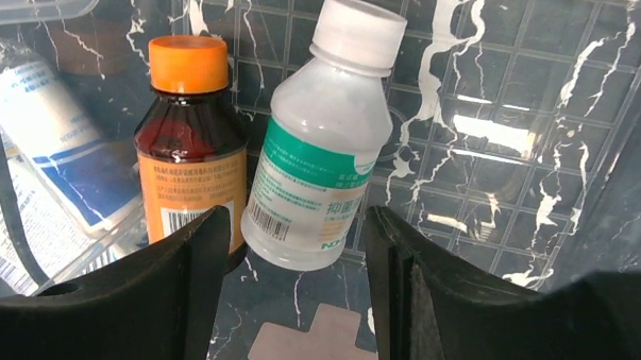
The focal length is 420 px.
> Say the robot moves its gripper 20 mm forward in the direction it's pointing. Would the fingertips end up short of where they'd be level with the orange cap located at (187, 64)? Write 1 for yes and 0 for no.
1
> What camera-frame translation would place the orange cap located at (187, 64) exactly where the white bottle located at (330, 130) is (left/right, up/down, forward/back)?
right by 49 mm, down by 23 mm, back by 5 mm
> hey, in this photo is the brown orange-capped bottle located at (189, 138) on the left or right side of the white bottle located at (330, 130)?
left
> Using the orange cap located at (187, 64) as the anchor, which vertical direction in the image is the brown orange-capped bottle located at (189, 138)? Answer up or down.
down
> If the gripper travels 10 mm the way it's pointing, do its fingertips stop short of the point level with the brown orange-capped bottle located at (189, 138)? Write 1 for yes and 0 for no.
1
